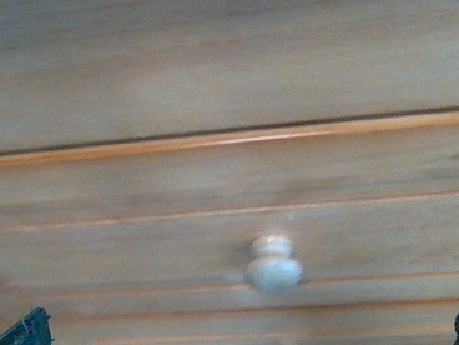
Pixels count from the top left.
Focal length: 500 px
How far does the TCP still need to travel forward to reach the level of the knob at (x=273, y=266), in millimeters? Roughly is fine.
90 mm
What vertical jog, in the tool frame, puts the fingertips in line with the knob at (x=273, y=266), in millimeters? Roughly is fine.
down: 53 mm
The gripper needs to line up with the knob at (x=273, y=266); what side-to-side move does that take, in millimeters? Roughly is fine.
right: 20 mm
